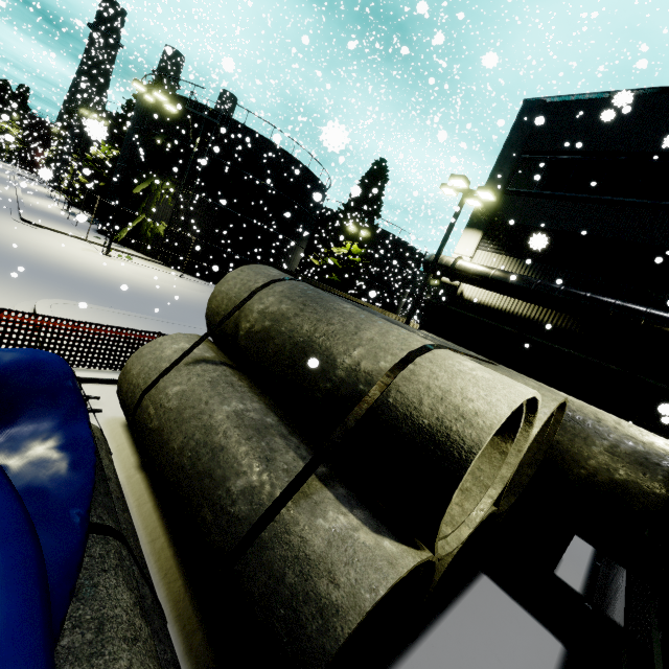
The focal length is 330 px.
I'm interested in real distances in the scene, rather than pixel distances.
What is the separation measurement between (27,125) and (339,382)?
110 meters

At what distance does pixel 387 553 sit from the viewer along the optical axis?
2980 mm

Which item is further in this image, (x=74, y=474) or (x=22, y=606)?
(x=74, y=474)

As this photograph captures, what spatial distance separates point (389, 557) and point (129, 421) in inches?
180

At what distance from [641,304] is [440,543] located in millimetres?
12926

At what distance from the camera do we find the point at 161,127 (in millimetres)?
25391

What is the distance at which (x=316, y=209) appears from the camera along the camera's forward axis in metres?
33.2

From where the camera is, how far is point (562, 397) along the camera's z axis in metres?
5.00

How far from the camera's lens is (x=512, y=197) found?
15.3 m

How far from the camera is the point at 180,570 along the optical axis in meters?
4.09

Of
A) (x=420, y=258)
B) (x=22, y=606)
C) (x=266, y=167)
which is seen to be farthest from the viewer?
(x=420, y=258)

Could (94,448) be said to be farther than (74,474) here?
Yes

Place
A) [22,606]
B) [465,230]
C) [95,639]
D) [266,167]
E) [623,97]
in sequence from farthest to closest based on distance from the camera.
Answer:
[266,167], [465,230], [623,97], [95,639], [22,606]

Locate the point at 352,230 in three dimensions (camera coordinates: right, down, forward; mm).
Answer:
(1955, -11116, 35750)

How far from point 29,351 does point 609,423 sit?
8316 millimetres

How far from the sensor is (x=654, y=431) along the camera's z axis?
10969 millimetres

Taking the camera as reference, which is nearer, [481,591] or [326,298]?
[326,298]

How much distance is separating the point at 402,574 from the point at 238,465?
198 cm

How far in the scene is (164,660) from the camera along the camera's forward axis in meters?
2.51

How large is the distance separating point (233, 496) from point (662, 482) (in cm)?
637

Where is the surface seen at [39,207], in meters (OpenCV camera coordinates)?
(-26.42, -11.36, 29.92)

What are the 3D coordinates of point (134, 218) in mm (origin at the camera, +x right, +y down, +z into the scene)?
(-15672, -9043, 26188)

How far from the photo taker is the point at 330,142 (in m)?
2.07
